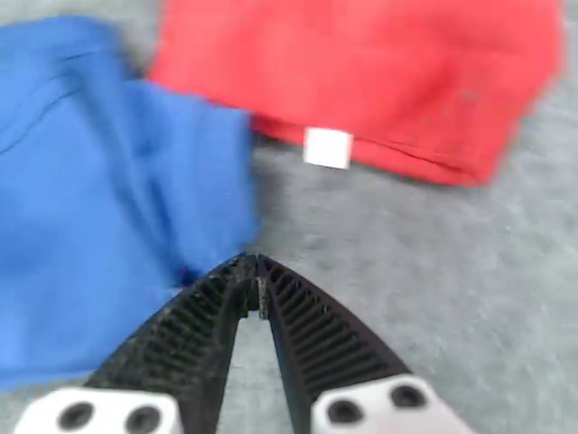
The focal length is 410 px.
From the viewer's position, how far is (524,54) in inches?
6.34

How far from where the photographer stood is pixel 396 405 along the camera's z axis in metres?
0.08

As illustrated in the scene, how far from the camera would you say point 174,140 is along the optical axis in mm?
145

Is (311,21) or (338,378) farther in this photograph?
(311,21)

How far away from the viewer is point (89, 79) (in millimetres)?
145

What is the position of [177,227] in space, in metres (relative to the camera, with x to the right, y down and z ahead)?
(-0.039, 0.006, 0.148)

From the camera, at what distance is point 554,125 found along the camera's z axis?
214mm

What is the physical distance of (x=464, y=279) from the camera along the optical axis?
0.20 meters

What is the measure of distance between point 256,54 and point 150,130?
0.158 ft

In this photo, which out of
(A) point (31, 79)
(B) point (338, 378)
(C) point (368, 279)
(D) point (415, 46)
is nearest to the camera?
(B) point (338, 378)

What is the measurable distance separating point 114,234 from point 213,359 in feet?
0.24

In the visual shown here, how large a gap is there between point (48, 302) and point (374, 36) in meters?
0.15

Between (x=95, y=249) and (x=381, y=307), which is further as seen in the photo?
(x=381, y=307)

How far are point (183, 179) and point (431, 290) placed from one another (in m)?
0.12

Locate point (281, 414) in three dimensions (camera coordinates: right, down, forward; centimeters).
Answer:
(-0.1, 8.5, 17.2)

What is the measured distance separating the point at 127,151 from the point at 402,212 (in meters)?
0.12

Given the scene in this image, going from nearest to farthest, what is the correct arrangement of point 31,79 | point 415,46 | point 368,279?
point 31,79 → point 415,46 → point 368,279

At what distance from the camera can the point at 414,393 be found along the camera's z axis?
7.9 centimetres

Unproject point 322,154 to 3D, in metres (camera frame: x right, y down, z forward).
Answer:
(0.016, -0.023, 0.166)

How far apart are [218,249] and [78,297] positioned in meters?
0.05

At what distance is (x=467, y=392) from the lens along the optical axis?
191 millimetres

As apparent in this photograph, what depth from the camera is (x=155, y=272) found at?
14.7 centimetres

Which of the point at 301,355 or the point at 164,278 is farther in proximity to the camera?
the point at 164,278
